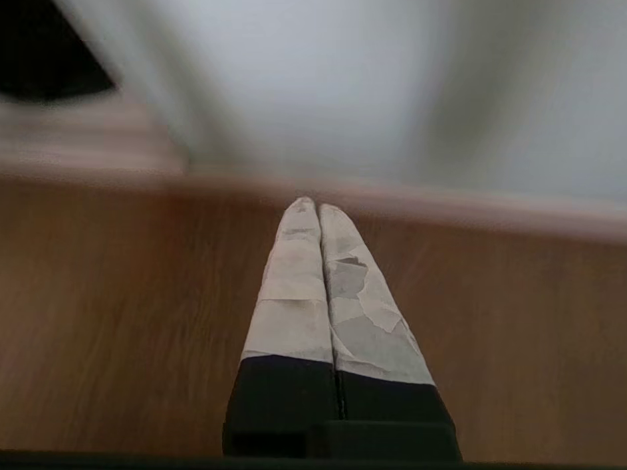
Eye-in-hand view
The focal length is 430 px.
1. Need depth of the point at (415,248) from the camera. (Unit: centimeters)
Estimated at 81.3cm.
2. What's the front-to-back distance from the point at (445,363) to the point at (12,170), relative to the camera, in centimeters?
15.9cm.
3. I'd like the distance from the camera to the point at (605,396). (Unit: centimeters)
About 71.2cm.
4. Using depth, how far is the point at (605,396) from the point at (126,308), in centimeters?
approx 83.5cm
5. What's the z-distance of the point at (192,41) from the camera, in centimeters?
The camera is 50.0cm from the point at (192,41).
